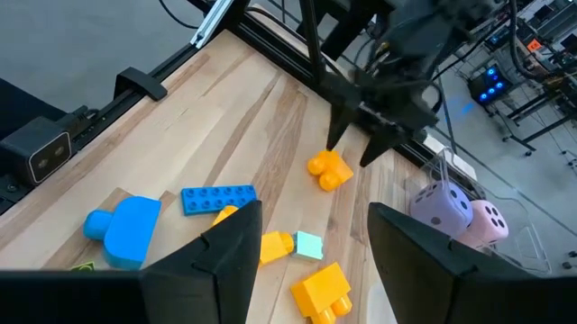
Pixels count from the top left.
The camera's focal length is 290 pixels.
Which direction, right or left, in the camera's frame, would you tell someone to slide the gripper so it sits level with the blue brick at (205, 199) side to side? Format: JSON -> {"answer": "left"}
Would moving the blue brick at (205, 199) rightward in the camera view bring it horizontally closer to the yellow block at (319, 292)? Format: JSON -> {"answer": "yes"}
